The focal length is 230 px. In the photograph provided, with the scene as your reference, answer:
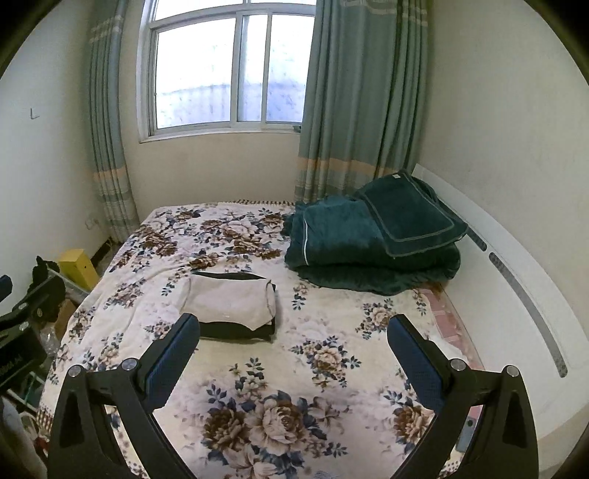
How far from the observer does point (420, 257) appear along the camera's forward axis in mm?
823

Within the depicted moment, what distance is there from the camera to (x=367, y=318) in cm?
87.3

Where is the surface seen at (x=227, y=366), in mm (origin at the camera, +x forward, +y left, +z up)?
(672, 210, -383)

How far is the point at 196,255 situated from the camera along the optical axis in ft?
3.590

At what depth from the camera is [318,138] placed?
55.72 inches

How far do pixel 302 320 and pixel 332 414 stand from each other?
1.257 feet

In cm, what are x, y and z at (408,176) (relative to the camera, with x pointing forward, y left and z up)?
(117.4, -71.0, 45.2)

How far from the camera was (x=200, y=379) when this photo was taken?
0.618m

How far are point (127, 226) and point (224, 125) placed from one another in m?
1.325

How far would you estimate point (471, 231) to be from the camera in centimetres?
88.6

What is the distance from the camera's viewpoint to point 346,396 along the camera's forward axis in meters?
0.614

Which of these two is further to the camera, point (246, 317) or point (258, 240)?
point (258, 240)

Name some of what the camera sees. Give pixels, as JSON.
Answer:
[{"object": "white headboard", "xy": [515, 280]}]

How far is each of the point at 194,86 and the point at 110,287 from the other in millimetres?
1630

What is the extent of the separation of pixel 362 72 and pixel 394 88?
10.00 inches

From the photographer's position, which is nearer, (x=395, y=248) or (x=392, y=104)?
(x=395, y=248)

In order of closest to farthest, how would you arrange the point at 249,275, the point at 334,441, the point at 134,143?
the point at 334,441 → the point at 249,275 → the point at 134,143

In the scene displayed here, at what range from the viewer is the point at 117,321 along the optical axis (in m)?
0.726
